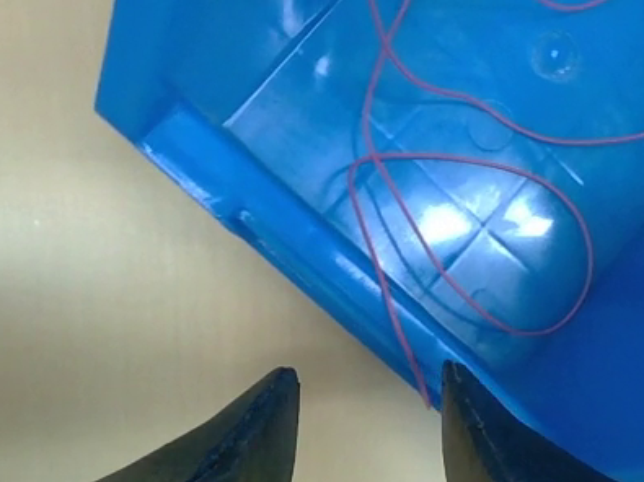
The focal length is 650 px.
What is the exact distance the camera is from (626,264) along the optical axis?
8.13 inches

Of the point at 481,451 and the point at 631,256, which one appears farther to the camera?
the point at 631,256

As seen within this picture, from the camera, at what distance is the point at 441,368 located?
0.521 ft

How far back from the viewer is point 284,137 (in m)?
0.21

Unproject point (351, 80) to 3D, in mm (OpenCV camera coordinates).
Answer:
(10, -51, 212)

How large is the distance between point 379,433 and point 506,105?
11.9 cm

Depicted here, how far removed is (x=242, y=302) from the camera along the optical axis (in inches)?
8.29

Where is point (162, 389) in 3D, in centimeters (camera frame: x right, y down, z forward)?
(-5.1, 4.8, 20.8)

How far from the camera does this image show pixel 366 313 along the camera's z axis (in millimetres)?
158

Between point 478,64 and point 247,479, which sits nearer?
point 247,479

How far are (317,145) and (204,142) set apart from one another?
0.201ft

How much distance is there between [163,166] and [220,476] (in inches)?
3.46

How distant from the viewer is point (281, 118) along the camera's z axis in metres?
0.21

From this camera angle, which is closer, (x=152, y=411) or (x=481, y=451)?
(x=481, y=451)

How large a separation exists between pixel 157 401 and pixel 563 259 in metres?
0.14

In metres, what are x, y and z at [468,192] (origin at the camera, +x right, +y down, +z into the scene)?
(0.049, -0.016, 0.214)

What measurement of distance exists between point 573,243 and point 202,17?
0.463 ft

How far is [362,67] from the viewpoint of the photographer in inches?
8.36

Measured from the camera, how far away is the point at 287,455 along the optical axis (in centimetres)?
12.8

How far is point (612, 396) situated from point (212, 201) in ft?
0.36

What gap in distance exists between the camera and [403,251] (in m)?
0.21
